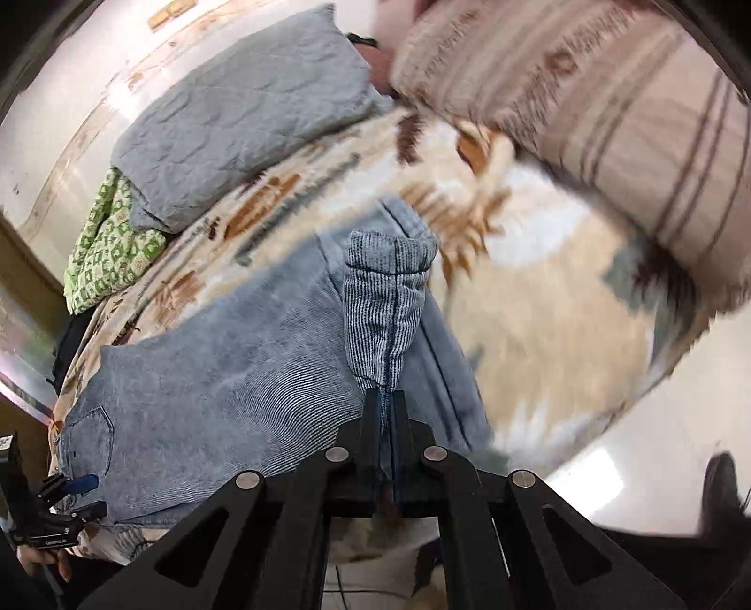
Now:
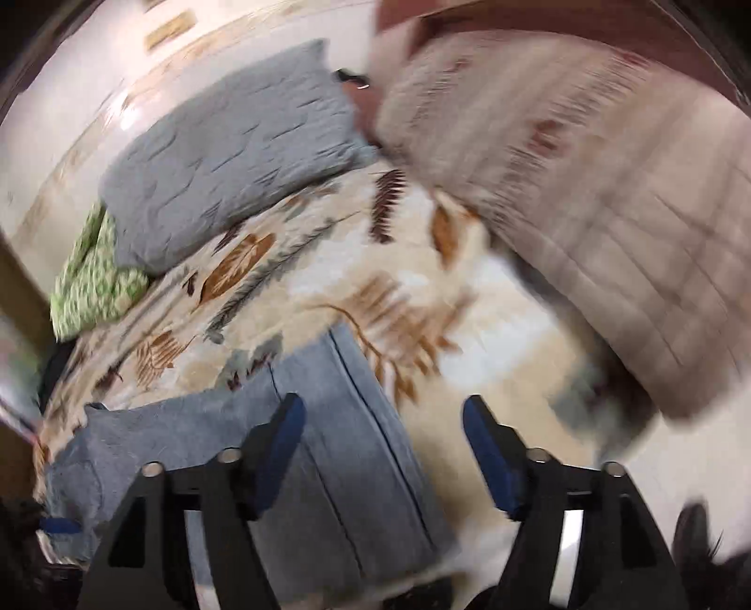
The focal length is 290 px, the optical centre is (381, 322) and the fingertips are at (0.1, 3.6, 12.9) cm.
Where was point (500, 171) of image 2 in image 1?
[519, 94]
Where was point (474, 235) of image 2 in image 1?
[500, 149]
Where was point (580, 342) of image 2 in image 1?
[616, 226]
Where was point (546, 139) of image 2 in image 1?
[558, 66]
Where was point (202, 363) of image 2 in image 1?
[229, 284]
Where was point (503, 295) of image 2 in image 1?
[538, 191]
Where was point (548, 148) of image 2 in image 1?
[561, 72]
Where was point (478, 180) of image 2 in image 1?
[499, 103]
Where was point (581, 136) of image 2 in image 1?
[590, 61]
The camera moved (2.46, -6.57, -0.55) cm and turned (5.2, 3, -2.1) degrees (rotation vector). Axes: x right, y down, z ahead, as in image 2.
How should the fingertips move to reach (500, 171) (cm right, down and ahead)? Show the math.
In image 1: (519, 94)
Lens distortion: too large to triangulate
Depth by eye ≈ 23.7 cm
Right of the camera ≈ 11.6 cm
Down from the camera ≈ -14.6 cm
From the fingertips = (right, down, depth) - fingertips = (11.6, -14.6, 23.7) - (0.1, 3.6, 12.9) = (11.5, -18.2, 10.8) cm
Would closing now pinch that exact spot? no
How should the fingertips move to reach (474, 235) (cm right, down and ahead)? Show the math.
In image 1: (500, 149)
Lens distortion: too large to triangulate
Depth by eye ≈ 25.7 cm
Right of the camera ≈ 8.8 cm
Down from the camera ≈ -8.2 cm
From the fingertips = (right, down, depth) - fingertips = (8.8, -8.2, 25.7) - (0.1, 3.6, 12.9) = (8.7, -11.8, 12.8) cm
Would closing now pinch that exact spot? no
